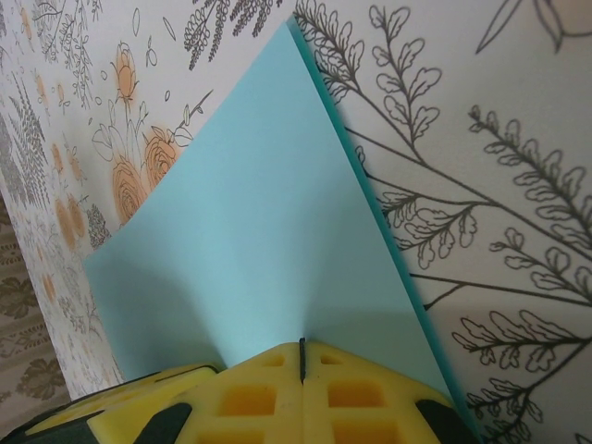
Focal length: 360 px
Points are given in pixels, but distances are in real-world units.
the spot at (35, 78)–the spot at (192, 199) distance - 18.7 cm
the spot at (117, 204) z-depth - 17.1 cm
distance from camera to the spot at (184, 378) - 12.3 cm
farther from camera (the spot at (37, 281) vs the spot at (35, 78)) - the spot at (37, 281)
depth at the spot at (564, 377) - 5.2 cm
